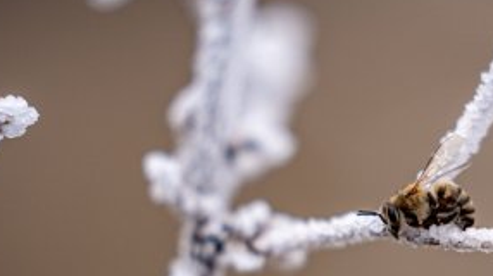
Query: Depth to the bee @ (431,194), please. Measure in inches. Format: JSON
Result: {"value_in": 5.1}
